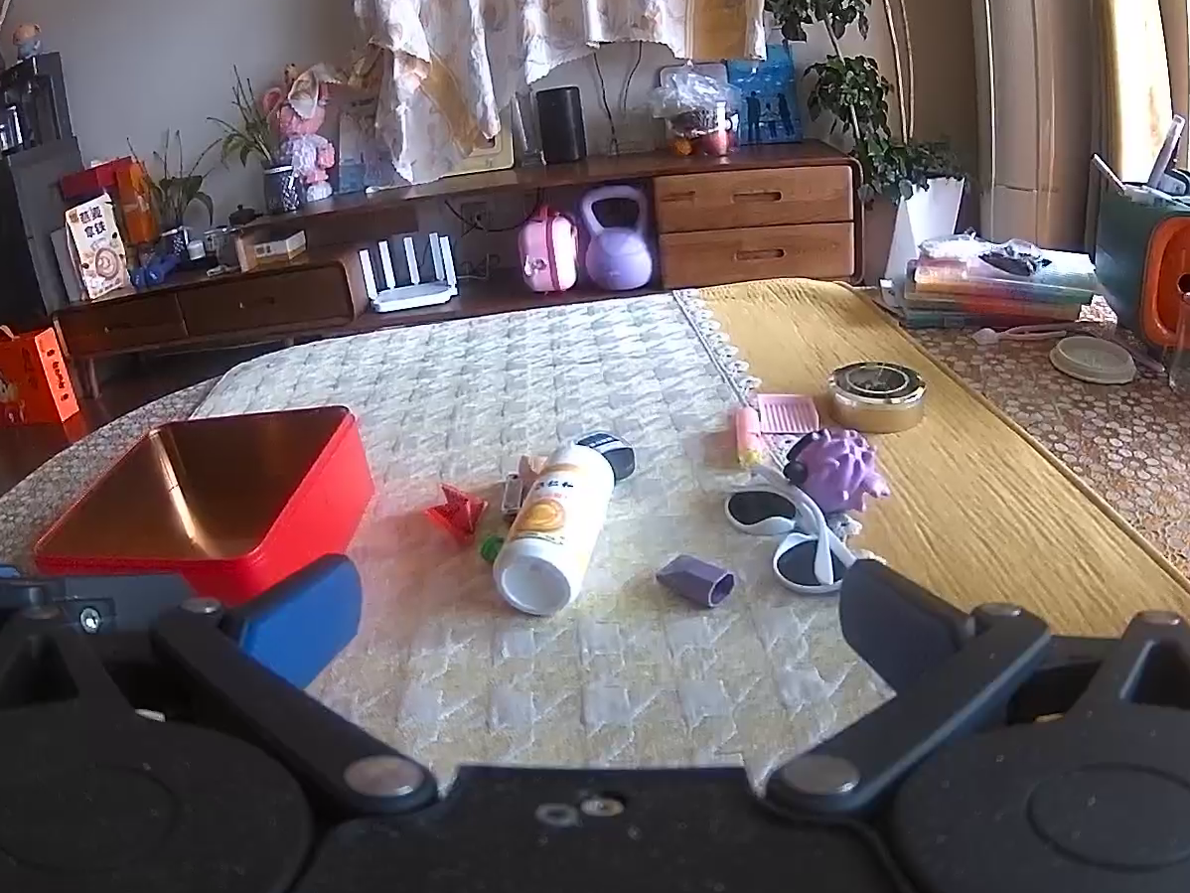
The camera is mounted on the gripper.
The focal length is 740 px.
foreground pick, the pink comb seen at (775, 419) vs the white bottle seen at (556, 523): the white bottle
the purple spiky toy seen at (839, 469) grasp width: 5.4 centimeters
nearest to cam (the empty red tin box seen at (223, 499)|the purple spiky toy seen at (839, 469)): the purple spiky toy
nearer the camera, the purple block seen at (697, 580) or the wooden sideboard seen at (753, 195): the purple block
